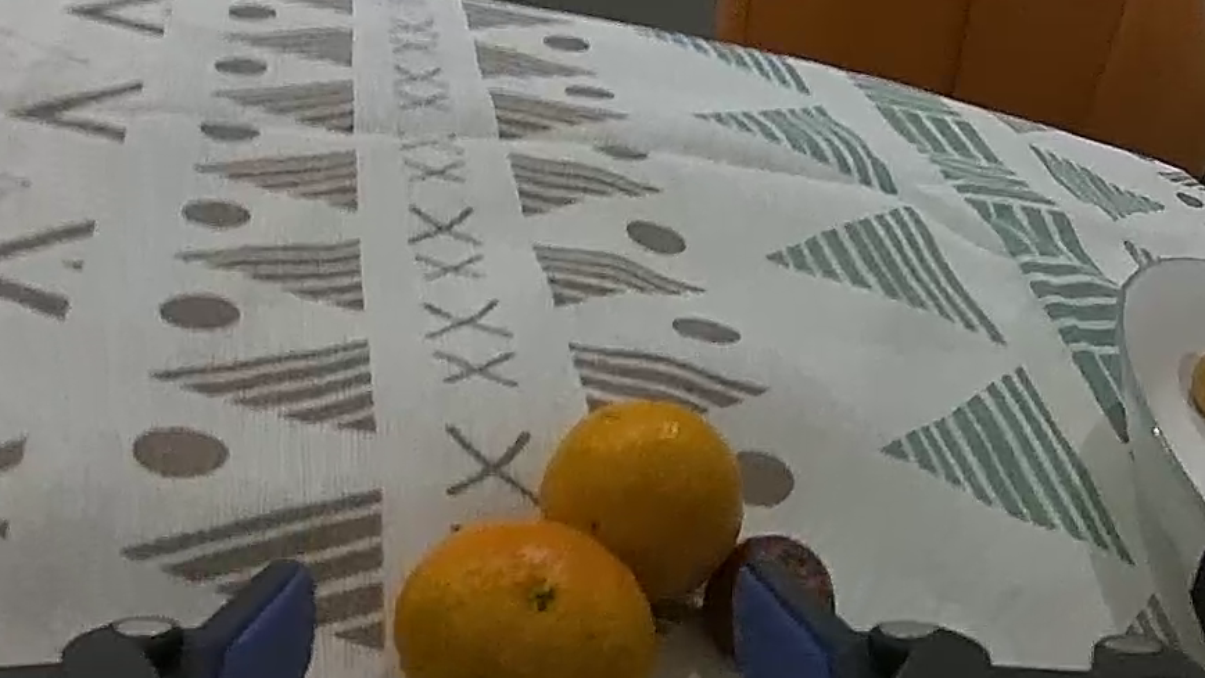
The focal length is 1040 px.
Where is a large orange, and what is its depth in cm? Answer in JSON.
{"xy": [520, 626], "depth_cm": 15.3}
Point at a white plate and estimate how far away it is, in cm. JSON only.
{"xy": [1175, 307], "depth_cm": 29.0}
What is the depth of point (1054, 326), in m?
0.314
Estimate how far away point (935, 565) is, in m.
0.220
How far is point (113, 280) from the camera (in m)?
0.235
